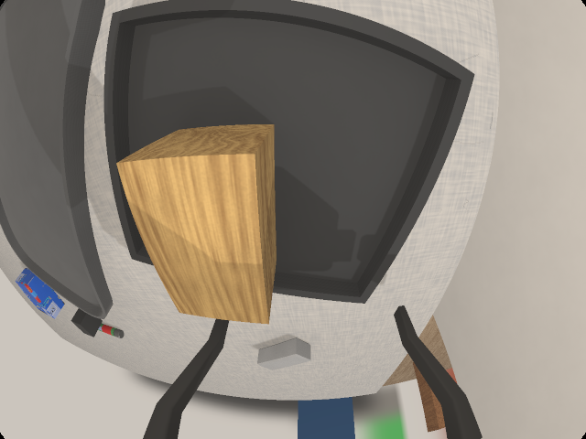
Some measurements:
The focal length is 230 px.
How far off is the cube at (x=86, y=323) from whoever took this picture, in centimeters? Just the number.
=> 17.6
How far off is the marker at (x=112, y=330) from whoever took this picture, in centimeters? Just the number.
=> 19.9
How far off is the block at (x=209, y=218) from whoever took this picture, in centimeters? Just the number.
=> 5.5
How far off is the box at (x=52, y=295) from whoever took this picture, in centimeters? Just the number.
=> 18.3
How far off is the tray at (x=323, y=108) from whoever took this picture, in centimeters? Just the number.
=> 7.5
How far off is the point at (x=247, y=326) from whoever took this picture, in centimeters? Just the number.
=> 16.3
